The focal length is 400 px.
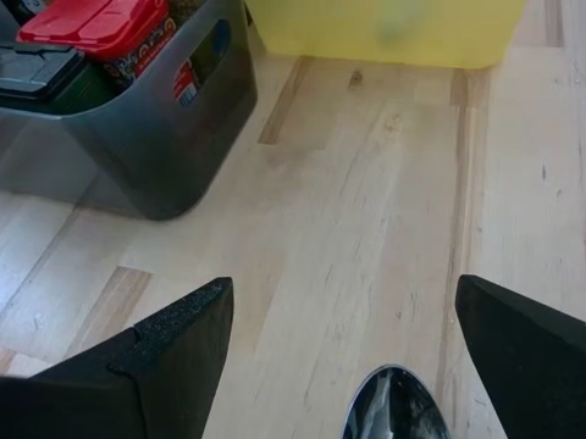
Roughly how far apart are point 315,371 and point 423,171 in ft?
0.384

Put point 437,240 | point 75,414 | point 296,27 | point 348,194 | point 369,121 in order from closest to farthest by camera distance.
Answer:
point 75,414 → point 437,240 → point 348,194 → point 369,121 → point 296,27

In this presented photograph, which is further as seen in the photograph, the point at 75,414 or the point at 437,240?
the point at 437,240

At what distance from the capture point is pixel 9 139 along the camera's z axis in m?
0.190

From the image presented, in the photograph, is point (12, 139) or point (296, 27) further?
point (296, 27)

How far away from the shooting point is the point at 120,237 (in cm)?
21.9

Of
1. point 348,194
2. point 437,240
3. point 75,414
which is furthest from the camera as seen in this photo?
point 348,194

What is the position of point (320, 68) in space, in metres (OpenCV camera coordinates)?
(0.019, -0.105, 0.275)

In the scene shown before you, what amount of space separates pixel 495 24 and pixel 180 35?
0.179 m

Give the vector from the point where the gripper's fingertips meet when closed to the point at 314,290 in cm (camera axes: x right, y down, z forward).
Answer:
(-0.5, 1.2, 7.2)

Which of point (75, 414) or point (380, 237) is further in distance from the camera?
point (380, 237)

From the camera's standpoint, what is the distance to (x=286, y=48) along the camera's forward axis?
11.30 inches

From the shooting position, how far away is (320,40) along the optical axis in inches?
10.74

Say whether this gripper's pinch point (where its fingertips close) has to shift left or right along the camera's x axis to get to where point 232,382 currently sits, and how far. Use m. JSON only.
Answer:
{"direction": "left", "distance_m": 0.040}

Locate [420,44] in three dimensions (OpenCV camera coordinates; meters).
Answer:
(0.082, -0.113, 0.251)

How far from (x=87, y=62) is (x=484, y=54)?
224 mm

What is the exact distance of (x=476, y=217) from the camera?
0.613 ft

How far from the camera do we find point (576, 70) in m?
0.232

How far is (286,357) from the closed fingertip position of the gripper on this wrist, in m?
0.070

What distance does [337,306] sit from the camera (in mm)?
174

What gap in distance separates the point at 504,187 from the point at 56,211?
0.251m

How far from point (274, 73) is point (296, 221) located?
0.130 meters

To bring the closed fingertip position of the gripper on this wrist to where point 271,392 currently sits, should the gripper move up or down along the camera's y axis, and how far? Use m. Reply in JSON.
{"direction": "down", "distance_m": 0.049}

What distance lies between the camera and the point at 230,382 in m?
0.164

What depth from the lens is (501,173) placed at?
0.199 meters

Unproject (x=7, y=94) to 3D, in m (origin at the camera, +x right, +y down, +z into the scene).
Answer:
(-0.120, -0.053, 0.171)

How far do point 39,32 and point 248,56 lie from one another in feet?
0.349
